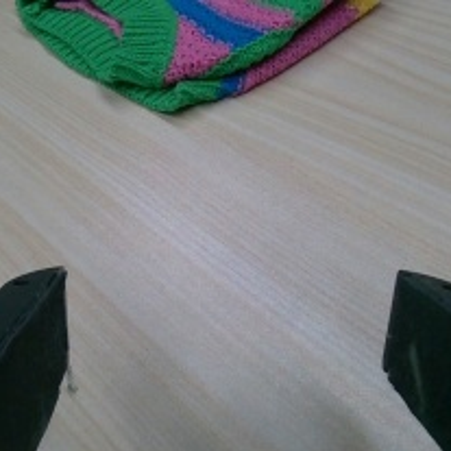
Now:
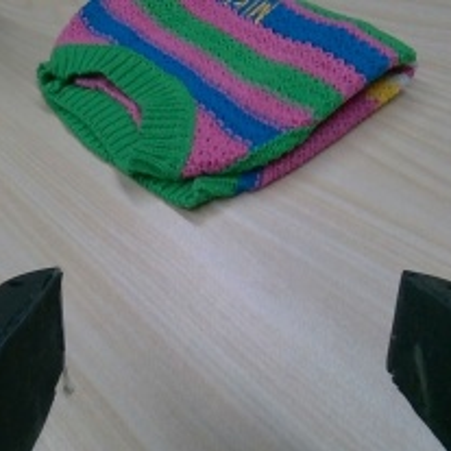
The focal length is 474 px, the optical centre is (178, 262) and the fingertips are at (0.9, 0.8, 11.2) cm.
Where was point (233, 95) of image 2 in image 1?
[214, 5]
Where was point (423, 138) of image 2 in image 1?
[404, 44]
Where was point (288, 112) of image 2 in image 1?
[269, 15]
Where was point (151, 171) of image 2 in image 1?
[133, 78]
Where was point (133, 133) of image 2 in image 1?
[115, 47]
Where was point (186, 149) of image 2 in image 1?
[168, 53]
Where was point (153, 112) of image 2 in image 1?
[135, 22]
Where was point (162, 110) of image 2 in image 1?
[144, 20]
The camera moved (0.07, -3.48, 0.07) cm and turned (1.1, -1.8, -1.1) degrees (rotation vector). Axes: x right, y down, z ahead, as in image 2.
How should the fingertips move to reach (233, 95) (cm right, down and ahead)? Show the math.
In image 1: (214, 5)
Lens distortion: small
Without the rotation = (214, 5) rotated by (-1.1, 1.8, 1.1) degrees = (233, 17)
Disparity in y = 17 - 95 = -78 px
Pixels from centre = 17 - 262 = -245 px
Depth = (focal length * move down - pixels from centre * move ahead) / disparity = (474 * (-3.48) - (-245) * 0.07) / (-78) = (-1649.52 - (-17.15)) / (-78) = -1632.37 / (-78) = 20.9 cm
Right of the camera = (x - centre x) * depth / focal length = (233 - 178) * 20.9 / 474 = 2.4 cm
Down from the camera = (y - centre y) * depth / focal length = (95 - 262) * 20.9 / 474 = -7.4 cm
From the fingertips = (right, down, depth) - fingertips = (2.4, -7.4, 20.9) - (0.9, 0.8, 11.2) = (1.5, -8.2, 9.7) cm
Between the fingers? no
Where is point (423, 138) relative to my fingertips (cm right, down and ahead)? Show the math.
In image 1: (404, 44)
Lens distortion: small
Without the rotation = (404, 44) rotated by (-1.1, 1.8, 1.1) degrees = (425, 56)
Disparity in y = 56 - 138 = -82 px
Pixels from centre = 56 - 262 = -206 px
Depth = (focal length * move down - pixels from centre * move ahead) / disparity = (474 * (-3.48) - (-206) * 0.07) / (-82) = (-1649.52 - (-14.42)) / (-82) = -1635.1 / (-82) = 19.9 cm
Right of the camera = (x - centre x) * depth / focal length = (423 - 178) * 19.9 / 474 = 10.3 cm
Down from the camera = (y - centre y) * depth / focal length = (138 - 262) * 19.9 / 474 = -5.2 cm
From the fingertips = (right, down, depth) - fingertips = (10.3, -5.2, 19.9) - (0.9, 0.8, 11.2) = (9.4, -6.0, 8.7) cm
Between the fingers? no
